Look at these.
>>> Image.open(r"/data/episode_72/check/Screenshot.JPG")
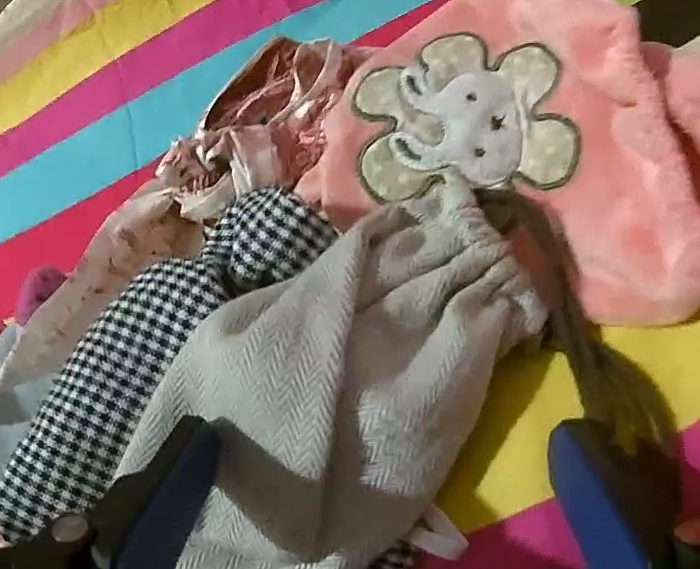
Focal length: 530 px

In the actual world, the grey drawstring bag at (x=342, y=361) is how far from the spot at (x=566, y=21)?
11.7 centimetres.
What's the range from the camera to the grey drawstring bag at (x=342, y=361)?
10.6 centimetres.
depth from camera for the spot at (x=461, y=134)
15.7 centimetres.
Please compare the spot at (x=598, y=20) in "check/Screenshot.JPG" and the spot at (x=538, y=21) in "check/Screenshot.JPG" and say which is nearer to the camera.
The spot at (x=598, y=20) in "check/Screenshot.JPG".
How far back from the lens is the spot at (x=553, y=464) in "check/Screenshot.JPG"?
10.6 centimetres.
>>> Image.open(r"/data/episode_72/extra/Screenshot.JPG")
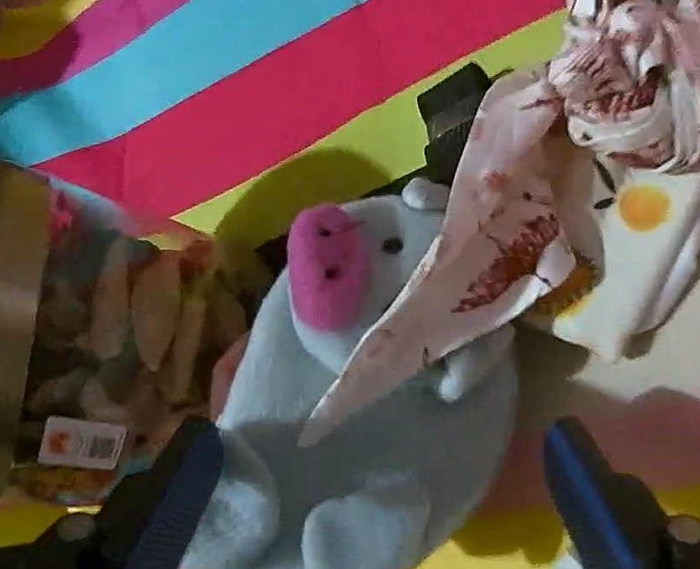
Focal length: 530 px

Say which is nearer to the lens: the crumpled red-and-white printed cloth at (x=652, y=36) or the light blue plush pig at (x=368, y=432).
The crumpled red-and-white printed cloth.
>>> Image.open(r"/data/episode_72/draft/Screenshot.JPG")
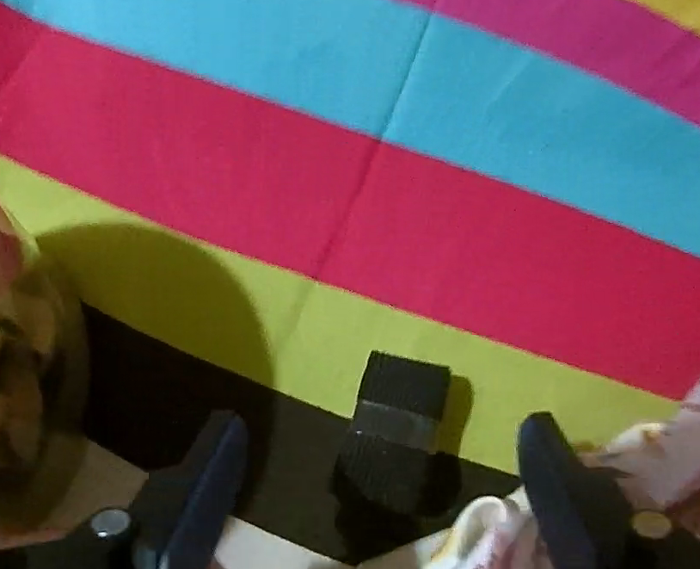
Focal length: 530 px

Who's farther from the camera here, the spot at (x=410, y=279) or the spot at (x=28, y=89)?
The spot at (x=28, y=89).
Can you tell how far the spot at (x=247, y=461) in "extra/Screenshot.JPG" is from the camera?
11.8 centimetres.
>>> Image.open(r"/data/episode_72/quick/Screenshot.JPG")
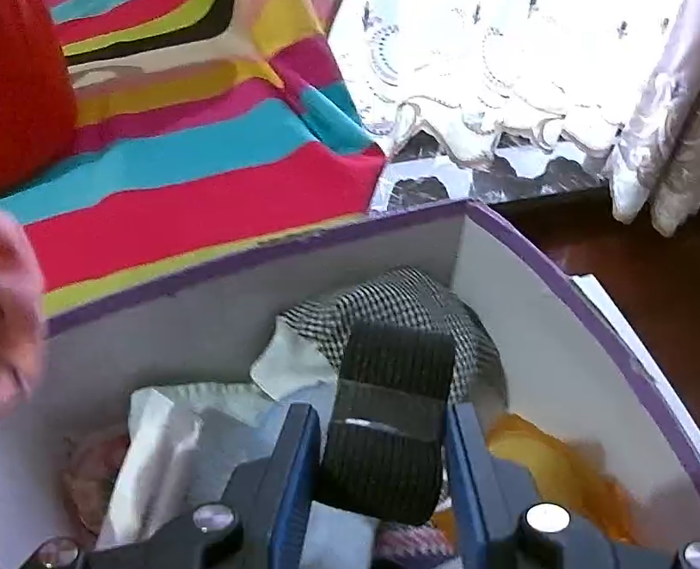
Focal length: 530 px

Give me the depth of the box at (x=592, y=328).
26.2 centimetres.
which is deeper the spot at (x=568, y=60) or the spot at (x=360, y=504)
The spot at (x=568, y=60).
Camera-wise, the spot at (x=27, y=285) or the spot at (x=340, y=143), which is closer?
The spot at (x=27, y=285).
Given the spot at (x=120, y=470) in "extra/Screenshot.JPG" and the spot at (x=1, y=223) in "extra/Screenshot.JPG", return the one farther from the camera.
The spot at (x=120, y=470) in "extra/Screenshot.JPG".
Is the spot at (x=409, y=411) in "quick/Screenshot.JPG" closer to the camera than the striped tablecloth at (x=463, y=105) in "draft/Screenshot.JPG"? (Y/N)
Y.
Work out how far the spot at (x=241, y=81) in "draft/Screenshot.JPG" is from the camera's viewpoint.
18.1 centimetres.
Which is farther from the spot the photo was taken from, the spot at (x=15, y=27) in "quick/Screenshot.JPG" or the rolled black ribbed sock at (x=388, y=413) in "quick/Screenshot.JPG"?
The spot at (x=15, y=27) in "quick/Screenshot.JPG".
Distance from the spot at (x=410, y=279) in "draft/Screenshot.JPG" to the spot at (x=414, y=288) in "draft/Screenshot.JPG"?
0.3 centimetres.
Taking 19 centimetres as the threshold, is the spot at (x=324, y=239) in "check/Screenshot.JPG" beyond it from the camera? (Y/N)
N.
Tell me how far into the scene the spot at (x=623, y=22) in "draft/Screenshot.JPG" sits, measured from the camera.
17.5 centimetres.
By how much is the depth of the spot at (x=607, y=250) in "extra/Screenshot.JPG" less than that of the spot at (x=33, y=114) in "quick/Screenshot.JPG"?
17.7 centimetres.
